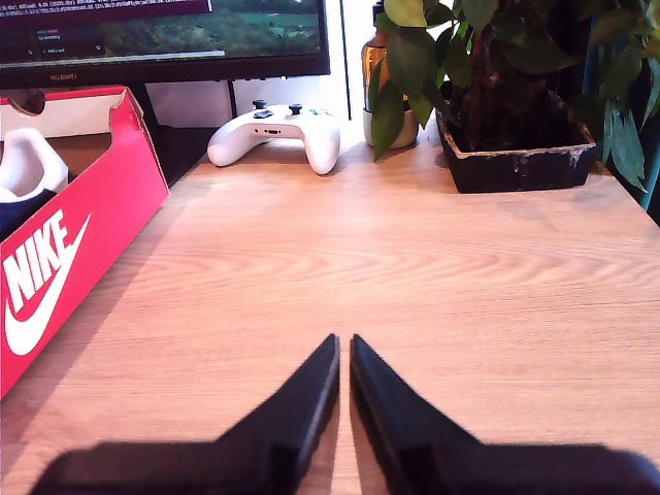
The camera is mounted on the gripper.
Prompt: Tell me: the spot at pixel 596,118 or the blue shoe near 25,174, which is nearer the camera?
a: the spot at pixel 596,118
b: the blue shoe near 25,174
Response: b: the blue shoe near 25,174

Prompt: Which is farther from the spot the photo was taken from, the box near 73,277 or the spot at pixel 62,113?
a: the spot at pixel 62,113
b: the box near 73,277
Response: a: the spot at pixel 62,113

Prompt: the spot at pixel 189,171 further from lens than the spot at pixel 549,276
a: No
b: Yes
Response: b: Yes

